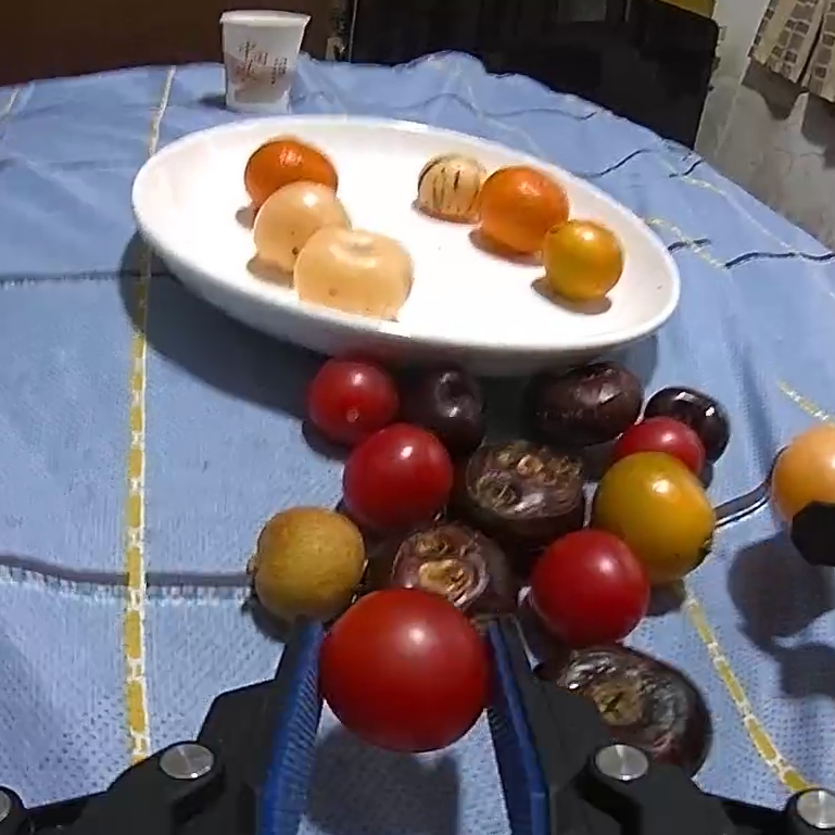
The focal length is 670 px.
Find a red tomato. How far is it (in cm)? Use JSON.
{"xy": [406, 675], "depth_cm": 10.7}
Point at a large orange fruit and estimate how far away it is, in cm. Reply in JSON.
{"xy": [826, 471], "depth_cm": 16.2}
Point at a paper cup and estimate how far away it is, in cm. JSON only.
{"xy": [265, 59], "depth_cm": 45.1}
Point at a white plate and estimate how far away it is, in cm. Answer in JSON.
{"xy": [205, 268], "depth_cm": 20.6}
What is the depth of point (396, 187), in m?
0.36
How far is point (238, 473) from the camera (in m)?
0.20
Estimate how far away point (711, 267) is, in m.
0.34
